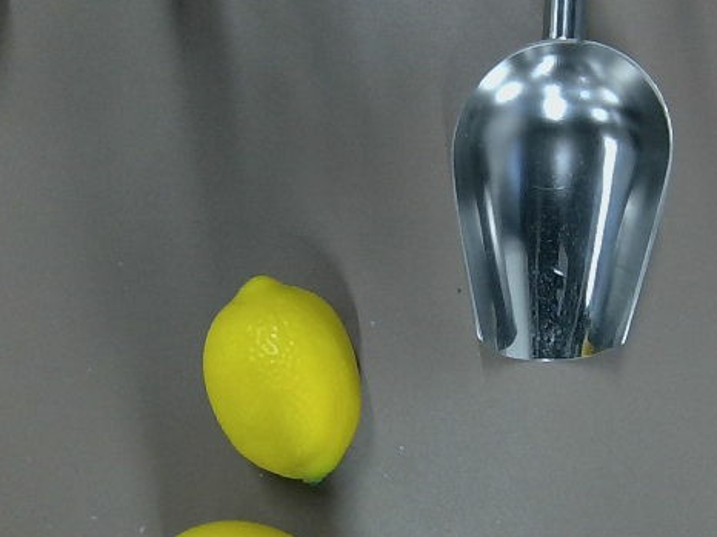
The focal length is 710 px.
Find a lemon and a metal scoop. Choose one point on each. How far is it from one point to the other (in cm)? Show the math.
Lemon: pixel (279, 359), depth ~ 29.1 cm
Metal scoop: pixel (563, 131), depth ~ 30.9 cm
Offset in the image plane ~ 15.4 cm
Depth offset = 30.9 - 29.1 = 1.8 cm
Straight-line distance = sqrt(offset in the image plane**2 + depth offset**2) = sqrt(15.4**2 + 1.8**2) = 15.5 cm
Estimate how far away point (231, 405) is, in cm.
29.5
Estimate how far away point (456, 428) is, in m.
0.36
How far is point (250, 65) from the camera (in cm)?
34.6
